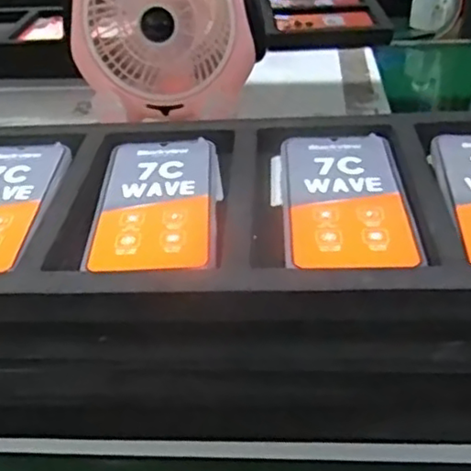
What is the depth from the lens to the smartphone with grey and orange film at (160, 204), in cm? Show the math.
Edge pixels: (100, 198), (222, 198)
Actual span across the view ≈ 8.1 cm
Span in pixels = 222 - 100 = 122 px
Focal length ≈ 650 px
Depth = focal length · actual span / span in pixels = 650 · 8.1 / 122 = 43.2 cm
